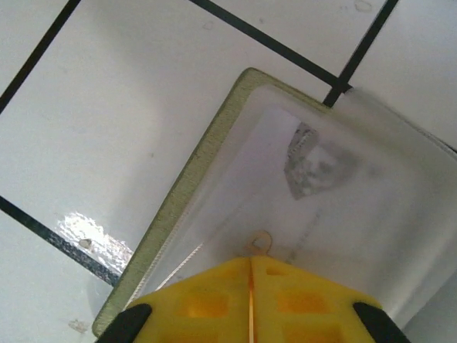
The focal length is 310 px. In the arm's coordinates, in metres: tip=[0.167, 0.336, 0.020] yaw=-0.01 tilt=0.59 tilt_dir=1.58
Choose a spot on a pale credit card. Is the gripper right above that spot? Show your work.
Pale credit card: pixel (306, 196)
Where the gripper would land: (250, 266)
Error right in the image: about 0.019 m
Error up in the image: about 0.022 m
Image right, in the arm's axes = (cos(yaw), sin(yaw)) = (cos(-0.01), sin(-0.01)) = (1.000, -0.010)
Image up, in the arm's axes = (-sin(yaw), cos(yaw)) = (0.010, 1.000)
Move = error right * image right + error up * image up = 0.019 * (1.000, -0.010) + 0.022 * (0.010, 1.000) = (0.019, 0.022) m
New position = tip + move = (0.167, 0.336) + (0.019, 0.022) = (0.186, 0.358) m
Length of the move = sqrt(0.019^2 + 0.022^2) = 0.029 m
Lined up (within 0.02 m)? 0.029 >= 0.02, so no
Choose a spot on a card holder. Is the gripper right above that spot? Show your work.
Card holder: pixel (191, 181)
Where the gripper would land: (250, 266)
Error right in the image: about -0.019 m
Error up in the image: about 0.029 m
Image right, in the arm's axes = (cos(yaw), sin(yaw)) = (cos(-0.01), sin(-0.01)) = (1.000, -0.010)
Image up, in the arm's axes = (-sin(yaw), cos(yaw)) = (0.010, 1.000)
Move = error right * image right + error up * image up = -0.019 * (1.000, -0.010) + 0.029 * (0.010, 1.000) = (-0.019, 0.029) m
New position = tip + move = (0.167, 0.336) + (-0.019, 0.029) = (0.148, 0.365) m
Length of the move = sqrt((-0.019)^2 + 0.029^2) = 0.035 m
Lined up (within 0.02 m)? 0.035 >= 0.02, so no
